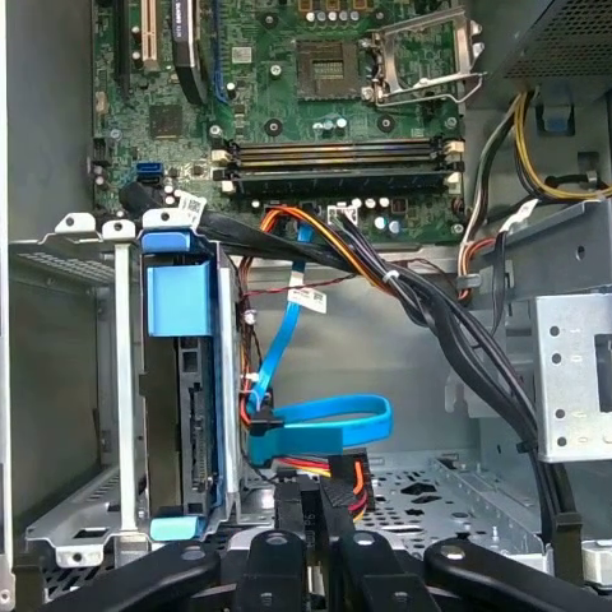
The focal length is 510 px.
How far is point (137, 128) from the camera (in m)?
0.33
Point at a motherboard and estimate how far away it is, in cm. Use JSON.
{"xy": [235, 102], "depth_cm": 33.6}
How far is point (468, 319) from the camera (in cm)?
25.3
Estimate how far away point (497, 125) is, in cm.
34.5
